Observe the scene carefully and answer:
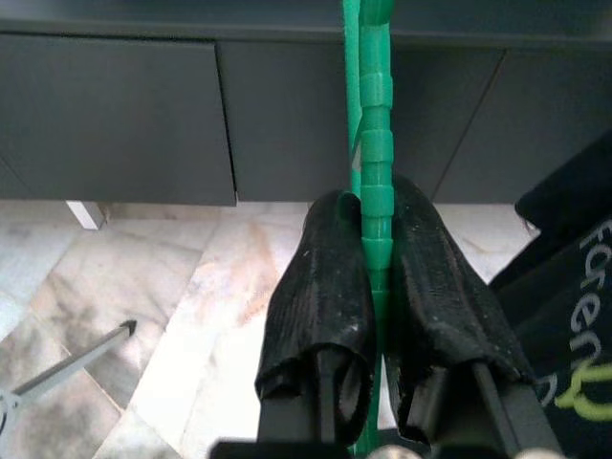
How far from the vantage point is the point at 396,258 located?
0.066m

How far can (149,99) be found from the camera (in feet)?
1.798

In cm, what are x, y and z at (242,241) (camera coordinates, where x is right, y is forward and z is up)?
(-16.0, 97.2, -4.2)

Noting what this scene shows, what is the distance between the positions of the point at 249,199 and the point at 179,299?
1.028 feet

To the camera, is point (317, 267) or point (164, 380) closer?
point (317, 267)

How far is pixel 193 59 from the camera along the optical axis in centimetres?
49.9

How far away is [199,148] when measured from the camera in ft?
2.065

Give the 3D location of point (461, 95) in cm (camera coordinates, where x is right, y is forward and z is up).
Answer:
(22.5, 56.0, 18.8)

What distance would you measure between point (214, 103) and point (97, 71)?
0.156 m

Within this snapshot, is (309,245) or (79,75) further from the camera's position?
(79,75)

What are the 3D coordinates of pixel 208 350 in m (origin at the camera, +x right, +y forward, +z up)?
(-0.204, 0.812, -0.264)

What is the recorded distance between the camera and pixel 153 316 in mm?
852

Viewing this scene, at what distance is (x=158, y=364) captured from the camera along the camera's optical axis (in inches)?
31.20

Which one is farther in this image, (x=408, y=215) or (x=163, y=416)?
(x=163, y=416)

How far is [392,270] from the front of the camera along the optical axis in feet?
0.222

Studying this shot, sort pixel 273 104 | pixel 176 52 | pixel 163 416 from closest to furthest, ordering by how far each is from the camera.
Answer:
pixel 176 52 < pixel 273 104 < pixel 163 416

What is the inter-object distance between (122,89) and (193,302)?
1.631 ft

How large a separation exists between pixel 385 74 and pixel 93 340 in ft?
3.026

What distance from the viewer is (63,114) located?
567mm

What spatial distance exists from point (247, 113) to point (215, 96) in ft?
0.173

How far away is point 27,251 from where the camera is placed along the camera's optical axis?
0.931 metres

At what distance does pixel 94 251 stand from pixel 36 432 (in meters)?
0.389

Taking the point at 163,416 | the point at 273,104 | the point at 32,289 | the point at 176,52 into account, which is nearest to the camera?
the point at 176,52
